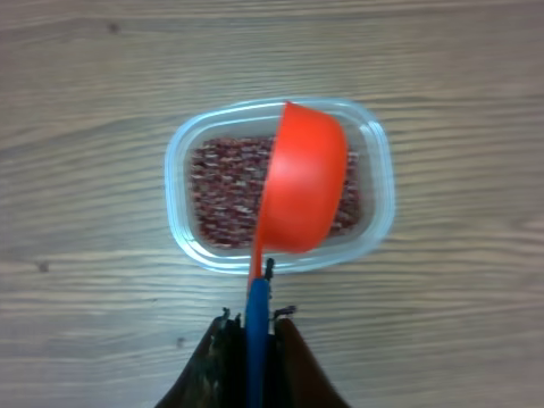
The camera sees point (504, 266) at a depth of 33.2 cm.
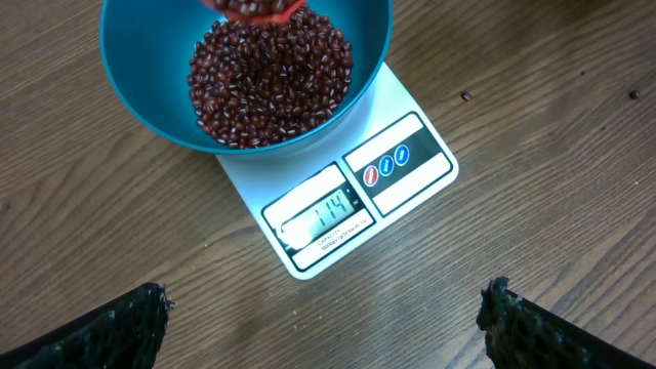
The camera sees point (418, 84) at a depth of 28.6 cm.
